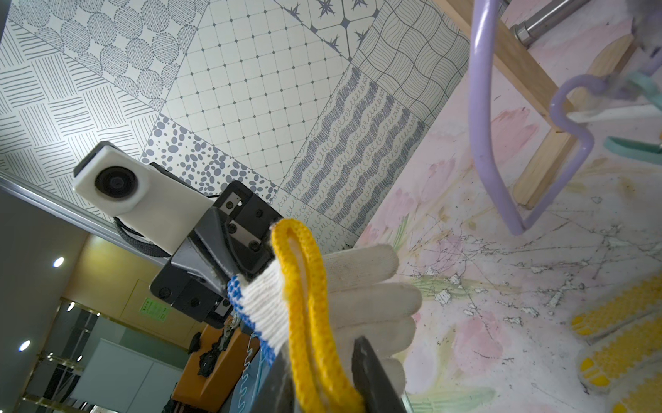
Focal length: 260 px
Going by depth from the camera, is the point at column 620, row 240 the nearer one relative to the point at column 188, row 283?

no

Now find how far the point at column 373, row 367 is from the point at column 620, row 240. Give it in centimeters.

30.8

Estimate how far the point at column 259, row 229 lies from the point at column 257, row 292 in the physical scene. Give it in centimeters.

11.7

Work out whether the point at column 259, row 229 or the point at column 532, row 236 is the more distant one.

point at column 532, row 236

